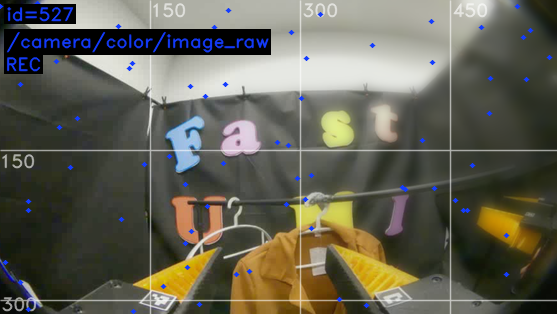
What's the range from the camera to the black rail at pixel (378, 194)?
14.1in
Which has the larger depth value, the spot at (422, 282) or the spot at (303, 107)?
the spot at (303, 107)
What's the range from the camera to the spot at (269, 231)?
34.2in
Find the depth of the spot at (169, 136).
41.6in
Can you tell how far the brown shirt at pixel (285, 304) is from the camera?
13.3in
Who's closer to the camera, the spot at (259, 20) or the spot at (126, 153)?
the spot at (126, 153)
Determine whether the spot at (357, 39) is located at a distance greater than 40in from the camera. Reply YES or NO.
YES
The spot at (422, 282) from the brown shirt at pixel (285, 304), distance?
15.7in
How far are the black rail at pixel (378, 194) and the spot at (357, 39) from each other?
83.6in
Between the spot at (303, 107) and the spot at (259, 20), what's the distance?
60.3in
